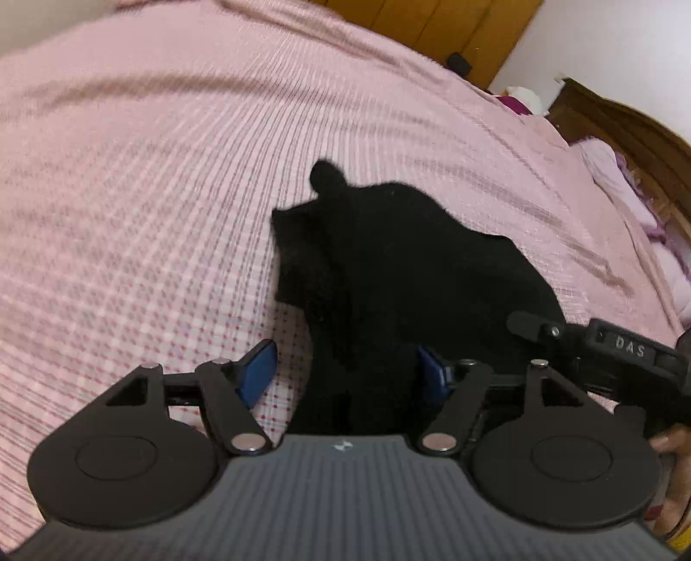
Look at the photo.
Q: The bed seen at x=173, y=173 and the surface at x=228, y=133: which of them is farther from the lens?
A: surface at x=228, y=133
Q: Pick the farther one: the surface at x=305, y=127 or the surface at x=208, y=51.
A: surface at x=208, y=51
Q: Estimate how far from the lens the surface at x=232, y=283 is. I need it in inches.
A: 7.2
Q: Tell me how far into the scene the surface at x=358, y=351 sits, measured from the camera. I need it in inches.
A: 5.7
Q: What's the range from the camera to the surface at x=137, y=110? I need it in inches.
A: 9.3
